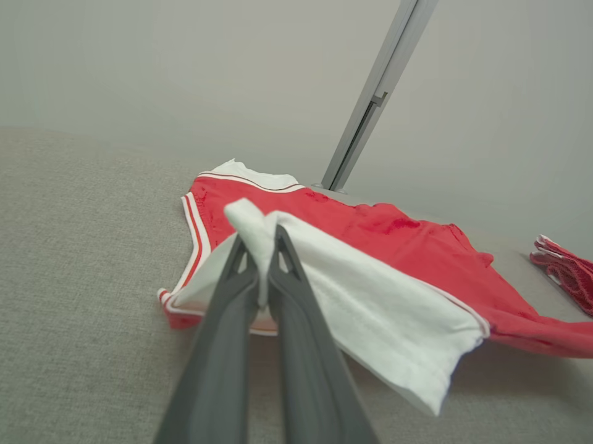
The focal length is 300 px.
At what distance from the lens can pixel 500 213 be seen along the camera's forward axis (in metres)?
0.938

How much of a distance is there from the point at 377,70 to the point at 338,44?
0.107 metres

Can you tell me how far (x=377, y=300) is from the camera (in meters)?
0.123

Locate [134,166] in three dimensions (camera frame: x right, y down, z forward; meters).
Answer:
(-0.207, -0.071, 0.369)

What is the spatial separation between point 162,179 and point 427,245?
1.148ft

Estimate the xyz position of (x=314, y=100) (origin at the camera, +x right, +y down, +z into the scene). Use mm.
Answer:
(40, -282, 696)

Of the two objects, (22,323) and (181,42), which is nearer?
(22,323)

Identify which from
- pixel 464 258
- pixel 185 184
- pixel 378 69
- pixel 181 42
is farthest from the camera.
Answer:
pixel 378 69

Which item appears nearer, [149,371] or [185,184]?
[149,371]

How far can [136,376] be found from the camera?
0.584 feet

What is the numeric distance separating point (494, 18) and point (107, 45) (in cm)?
81.1

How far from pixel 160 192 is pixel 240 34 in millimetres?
446

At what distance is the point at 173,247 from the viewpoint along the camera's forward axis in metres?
0.269

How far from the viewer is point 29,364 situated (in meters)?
0.161

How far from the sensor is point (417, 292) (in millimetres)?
128

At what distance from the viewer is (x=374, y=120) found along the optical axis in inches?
29.19

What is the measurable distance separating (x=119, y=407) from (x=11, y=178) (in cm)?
26.8

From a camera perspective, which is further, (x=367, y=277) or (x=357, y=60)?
(x=357, y=60)

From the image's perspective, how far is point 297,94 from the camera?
68.3 centimetres

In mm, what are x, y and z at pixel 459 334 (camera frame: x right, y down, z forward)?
(69, 48, 134)

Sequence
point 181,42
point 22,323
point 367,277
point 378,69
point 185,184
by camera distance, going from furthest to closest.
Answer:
point 378,69
point 181,42
point 185,184
point 22,323
point 367,277

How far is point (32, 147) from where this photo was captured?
34.2 cm

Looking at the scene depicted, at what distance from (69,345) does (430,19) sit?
0.788 metres
